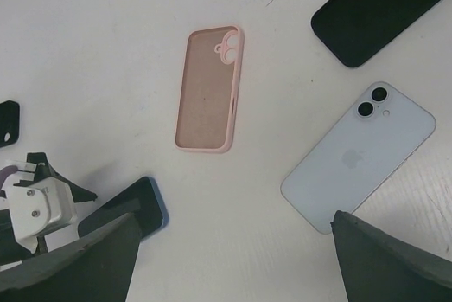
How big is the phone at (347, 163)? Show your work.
Actual size ≈ 14.5 cm
Opposite edges: (299, 212), (411, 100)
Apparent size = √((411 - 299)² + (212 - 100)²) = 158 px
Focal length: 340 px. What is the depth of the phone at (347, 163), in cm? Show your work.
Depth = focal length · actual size / apparent size = 340 · 14.5 / 158 = 31.2 cm
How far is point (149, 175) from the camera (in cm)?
43.1
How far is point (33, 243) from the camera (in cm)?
30.5
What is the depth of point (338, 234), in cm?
14.3
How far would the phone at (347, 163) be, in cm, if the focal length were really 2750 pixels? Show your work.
Depth = focal length · actual size / apparent size = 2750 · 14.5 / 158 = 252.4 cm
